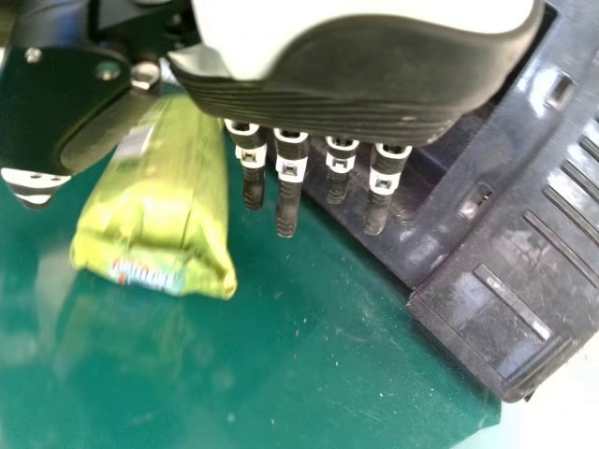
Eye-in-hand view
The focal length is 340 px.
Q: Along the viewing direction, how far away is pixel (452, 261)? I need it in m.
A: The distance from the camera to pixel (452, 261) is 0.181 meters.
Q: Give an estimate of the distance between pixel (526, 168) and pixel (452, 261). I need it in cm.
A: Taking depth into account, pixel (526, 168) and pixel (452, 261) are 6.6 centimeters apart.
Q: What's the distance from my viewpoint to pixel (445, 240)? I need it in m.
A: Pixel (445, 240) has a depth from the camera of 0.208 meters.
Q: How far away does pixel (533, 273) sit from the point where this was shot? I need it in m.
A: Relative to the camera, pixel (533, 273) sits at a depth of 0.157 meters.
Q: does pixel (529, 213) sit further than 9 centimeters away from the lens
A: Yes
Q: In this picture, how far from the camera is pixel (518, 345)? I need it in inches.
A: In camera coordinates, pixel (518, 345) has a depth of 6.2 inches.
